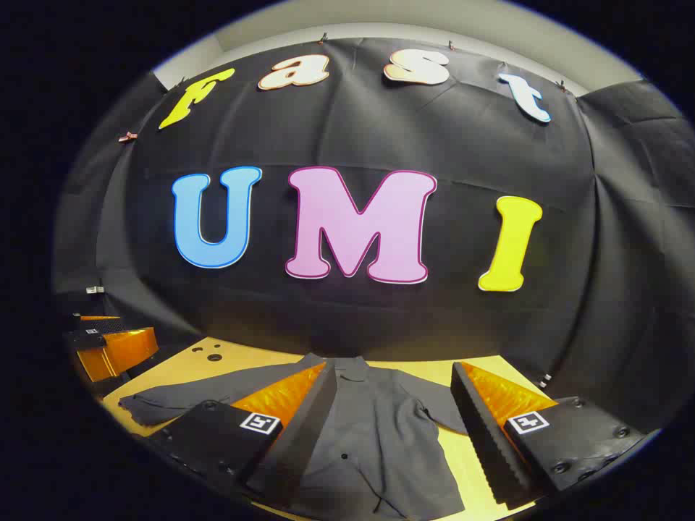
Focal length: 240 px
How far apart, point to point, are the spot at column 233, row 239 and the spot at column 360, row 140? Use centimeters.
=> 42.7
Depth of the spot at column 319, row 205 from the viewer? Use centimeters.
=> 53.5
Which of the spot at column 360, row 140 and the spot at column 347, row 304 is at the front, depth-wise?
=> spot at column 360, row 140
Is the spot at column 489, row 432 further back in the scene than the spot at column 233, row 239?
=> No.
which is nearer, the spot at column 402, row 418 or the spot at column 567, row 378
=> spot at column 402, row 418
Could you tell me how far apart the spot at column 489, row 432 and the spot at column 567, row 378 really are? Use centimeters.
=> 93.5
